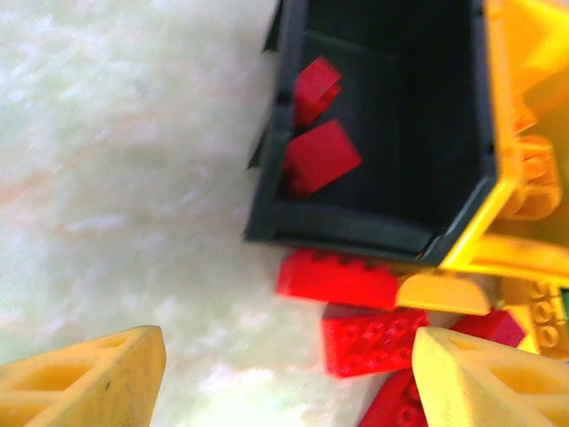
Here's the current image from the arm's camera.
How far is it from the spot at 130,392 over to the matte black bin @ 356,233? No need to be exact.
About 14 cm apart.
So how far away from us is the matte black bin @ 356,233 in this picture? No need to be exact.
About 19 cm.
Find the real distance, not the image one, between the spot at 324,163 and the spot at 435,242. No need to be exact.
My estimate is 8 cm.
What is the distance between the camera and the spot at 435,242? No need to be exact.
Depth: 20 cm.
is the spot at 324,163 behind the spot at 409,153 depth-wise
no
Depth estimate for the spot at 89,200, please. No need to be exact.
About 20 cm from the camera.
